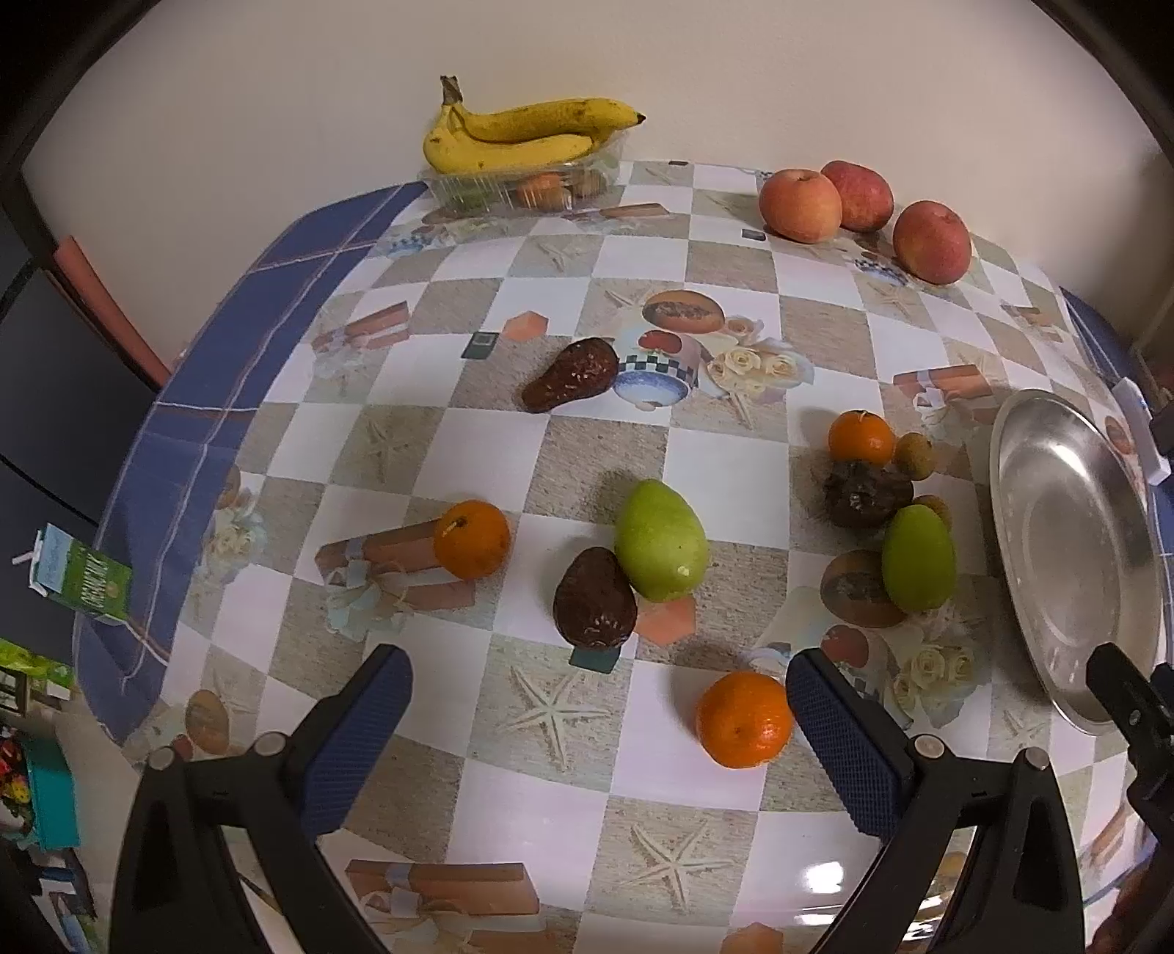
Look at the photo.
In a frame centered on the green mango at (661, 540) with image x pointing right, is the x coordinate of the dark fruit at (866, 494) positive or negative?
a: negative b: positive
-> b
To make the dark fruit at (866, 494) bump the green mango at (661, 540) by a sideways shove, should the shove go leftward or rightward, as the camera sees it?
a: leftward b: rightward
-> a
